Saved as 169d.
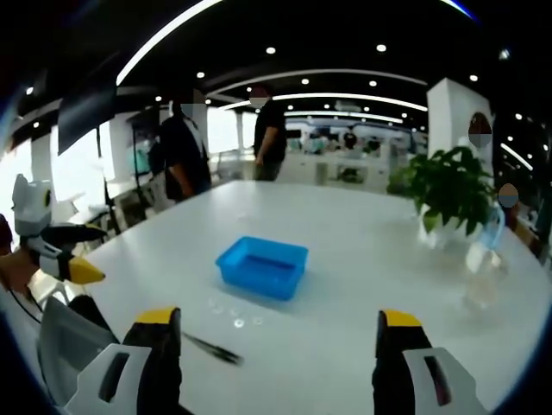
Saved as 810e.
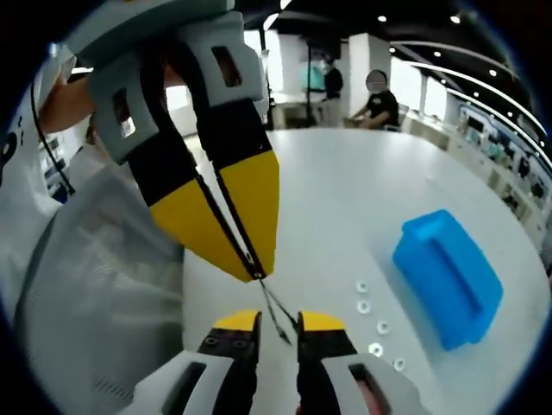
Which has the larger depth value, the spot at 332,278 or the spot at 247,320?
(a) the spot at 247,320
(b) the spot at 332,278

b

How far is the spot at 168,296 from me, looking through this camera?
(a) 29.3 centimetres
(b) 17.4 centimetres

b

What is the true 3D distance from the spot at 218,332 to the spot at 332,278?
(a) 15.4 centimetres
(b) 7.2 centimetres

a

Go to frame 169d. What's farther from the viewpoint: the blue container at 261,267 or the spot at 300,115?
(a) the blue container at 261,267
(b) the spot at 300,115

b

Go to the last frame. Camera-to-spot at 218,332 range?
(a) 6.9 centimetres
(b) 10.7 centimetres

a

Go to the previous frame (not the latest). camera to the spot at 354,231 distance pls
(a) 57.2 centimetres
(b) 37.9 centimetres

a

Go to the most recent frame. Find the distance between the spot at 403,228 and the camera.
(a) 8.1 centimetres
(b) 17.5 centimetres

b

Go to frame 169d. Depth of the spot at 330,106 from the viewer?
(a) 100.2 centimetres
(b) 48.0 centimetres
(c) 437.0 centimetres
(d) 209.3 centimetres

c

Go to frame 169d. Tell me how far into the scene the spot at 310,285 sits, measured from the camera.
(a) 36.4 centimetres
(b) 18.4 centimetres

a

